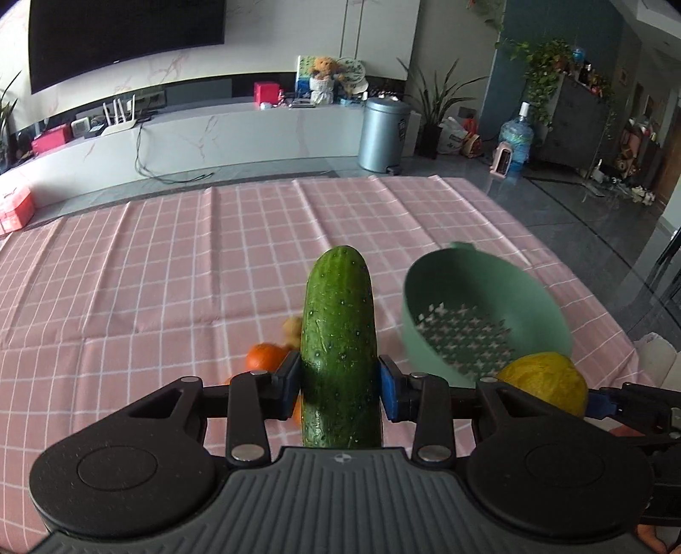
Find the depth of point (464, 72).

1.88 meters, roughly.

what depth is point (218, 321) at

0.35 meters or so.

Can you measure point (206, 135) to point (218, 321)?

It comes to 1.50 meters.

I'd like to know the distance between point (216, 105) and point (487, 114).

Best guess: 2.09 meters.

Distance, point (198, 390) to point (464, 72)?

About 2.62 meters.

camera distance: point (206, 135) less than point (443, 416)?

No.

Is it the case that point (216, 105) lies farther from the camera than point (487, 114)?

No.

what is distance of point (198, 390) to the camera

Somewhere near 0.09 meters.

